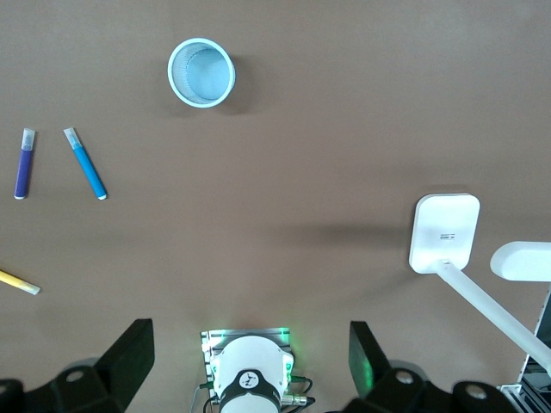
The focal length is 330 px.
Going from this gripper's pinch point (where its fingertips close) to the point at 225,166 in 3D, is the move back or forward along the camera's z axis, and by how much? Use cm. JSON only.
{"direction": "forward", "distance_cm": 43.9}

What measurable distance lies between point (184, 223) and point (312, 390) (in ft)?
1.702

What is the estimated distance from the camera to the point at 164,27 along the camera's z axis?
20.48 inches

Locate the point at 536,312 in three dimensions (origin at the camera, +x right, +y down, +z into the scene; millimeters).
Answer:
(588, 238, 748)

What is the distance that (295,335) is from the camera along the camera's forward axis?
0.745 meters

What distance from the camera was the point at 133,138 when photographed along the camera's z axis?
22.78 inches

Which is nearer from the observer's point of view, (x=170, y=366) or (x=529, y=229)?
(x=529, y=229)

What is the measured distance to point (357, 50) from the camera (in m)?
0.542

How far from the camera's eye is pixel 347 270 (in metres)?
0.690

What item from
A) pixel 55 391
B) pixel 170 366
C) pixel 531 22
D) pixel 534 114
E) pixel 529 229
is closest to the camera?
pixel 55 391

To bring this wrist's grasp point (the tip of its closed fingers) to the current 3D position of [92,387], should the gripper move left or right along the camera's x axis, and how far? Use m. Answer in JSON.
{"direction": "left", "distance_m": 0.046}

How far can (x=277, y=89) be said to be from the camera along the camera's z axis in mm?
559

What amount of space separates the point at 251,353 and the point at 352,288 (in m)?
0.250

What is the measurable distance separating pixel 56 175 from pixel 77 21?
0.261 m

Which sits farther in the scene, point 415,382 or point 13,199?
point 13,199

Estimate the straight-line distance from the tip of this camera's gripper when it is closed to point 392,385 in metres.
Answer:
0.078

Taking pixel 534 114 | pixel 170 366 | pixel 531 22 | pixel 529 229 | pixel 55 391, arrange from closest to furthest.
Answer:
pixel 55 391
pixel 531 22
pixel 534 114
pixel 529 229
pixel 170 366

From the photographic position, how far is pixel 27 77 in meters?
0.538

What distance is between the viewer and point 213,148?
1.938 feet

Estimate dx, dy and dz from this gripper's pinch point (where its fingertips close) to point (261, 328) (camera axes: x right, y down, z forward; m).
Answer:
(-0.025, 0.206, 0.571)

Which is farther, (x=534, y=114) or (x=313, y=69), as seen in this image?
(x=534, y=114)

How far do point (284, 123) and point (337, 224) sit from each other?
22.0cm

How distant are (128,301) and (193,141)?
0.373 meters

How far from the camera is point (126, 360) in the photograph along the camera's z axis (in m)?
0.122

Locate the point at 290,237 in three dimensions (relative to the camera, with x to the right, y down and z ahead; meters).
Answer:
(0.026, 0.059, 0.658)

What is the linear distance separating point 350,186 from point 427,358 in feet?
1.579

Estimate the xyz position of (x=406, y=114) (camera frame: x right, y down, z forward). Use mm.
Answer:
(227, -163, 582)
